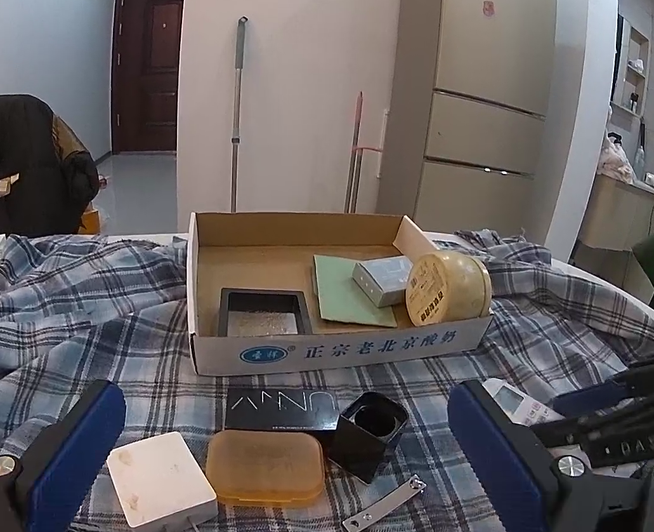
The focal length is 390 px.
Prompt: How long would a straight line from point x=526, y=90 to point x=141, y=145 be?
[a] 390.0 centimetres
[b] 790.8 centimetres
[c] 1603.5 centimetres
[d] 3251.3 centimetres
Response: a

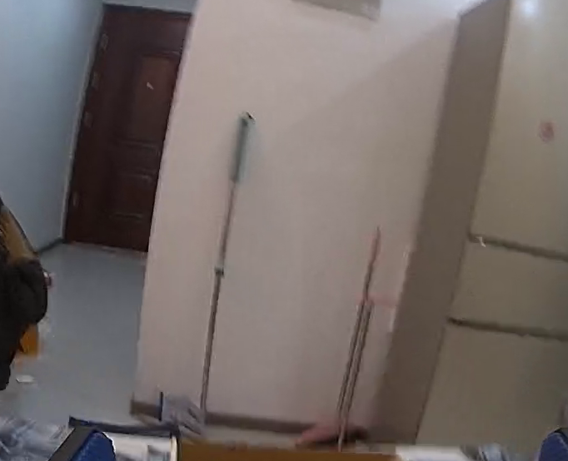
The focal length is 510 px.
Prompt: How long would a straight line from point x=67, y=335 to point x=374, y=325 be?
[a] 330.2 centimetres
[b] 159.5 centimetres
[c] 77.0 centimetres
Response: b

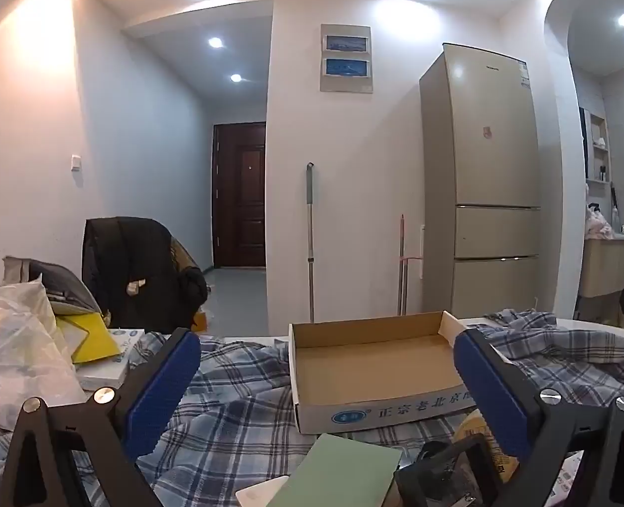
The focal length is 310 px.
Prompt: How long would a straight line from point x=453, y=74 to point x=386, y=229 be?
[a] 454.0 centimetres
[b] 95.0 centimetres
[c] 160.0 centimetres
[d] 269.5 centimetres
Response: b

